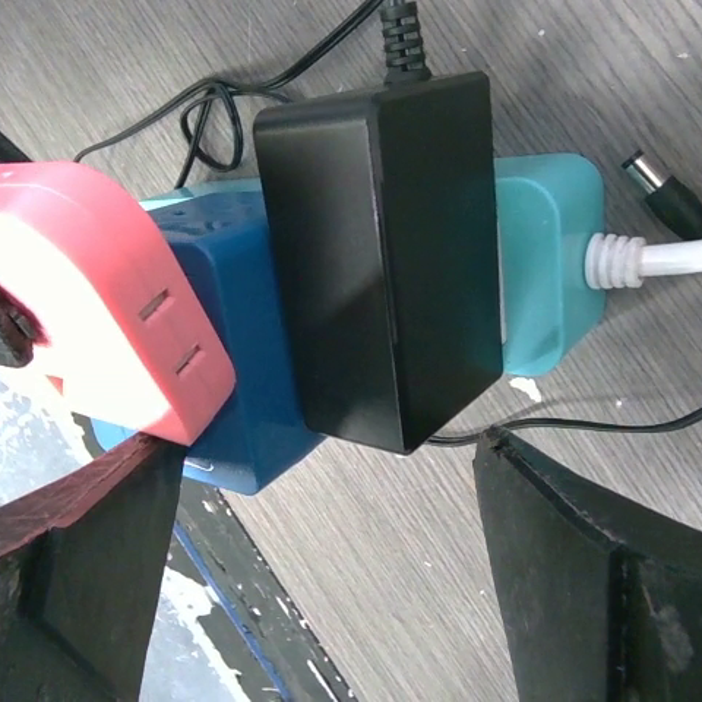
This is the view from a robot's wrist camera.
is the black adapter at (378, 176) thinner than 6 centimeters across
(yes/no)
yes

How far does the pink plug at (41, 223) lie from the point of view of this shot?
It's roughly 9.2 centimeters from the lens.

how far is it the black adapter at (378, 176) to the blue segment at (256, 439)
About 5.9 centimeters, straight-line.

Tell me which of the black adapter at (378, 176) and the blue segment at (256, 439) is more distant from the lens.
That's the blue segment.

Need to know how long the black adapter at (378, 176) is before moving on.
Maybe 6.8 centimeters.

